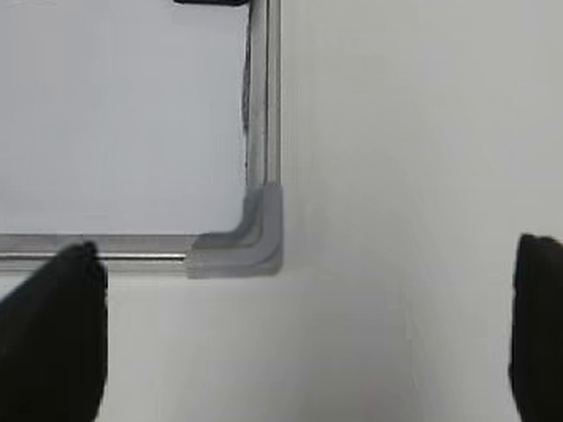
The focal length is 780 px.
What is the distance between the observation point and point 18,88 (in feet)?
1.417

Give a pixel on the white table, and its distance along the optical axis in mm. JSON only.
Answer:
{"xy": [487, 97], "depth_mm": 438}

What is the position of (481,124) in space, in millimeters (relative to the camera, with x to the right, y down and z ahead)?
(112, -48, 429)

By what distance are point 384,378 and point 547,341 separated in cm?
26.5

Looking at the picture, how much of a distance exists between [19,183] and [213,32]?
5.41 inches

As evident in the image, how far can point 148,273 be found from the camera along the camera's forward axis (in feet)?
1.270

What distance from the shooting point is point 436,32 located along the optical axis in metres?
0.459

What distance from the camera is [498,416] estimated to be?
0.358 m

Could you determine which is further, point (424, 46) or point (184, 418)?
point (424, 46)

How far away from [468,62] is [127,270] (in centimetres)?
22.7

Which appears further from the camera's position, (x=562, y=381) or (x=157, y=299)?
(x=157, y=299)

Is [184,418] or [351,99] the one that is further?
[351,99]

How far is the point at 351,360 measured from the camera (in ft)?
1.210

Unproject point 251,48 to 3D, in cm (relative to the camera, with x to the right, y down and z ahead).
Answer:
(-1.8, -9.4, 44.3)

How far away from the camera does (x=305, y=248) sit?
0.394 meters

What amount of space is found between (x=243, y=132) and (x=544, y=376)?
12.72 inches

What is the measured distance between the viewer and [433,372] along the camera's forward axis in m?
0.367

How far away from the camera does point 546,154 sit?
421 mm
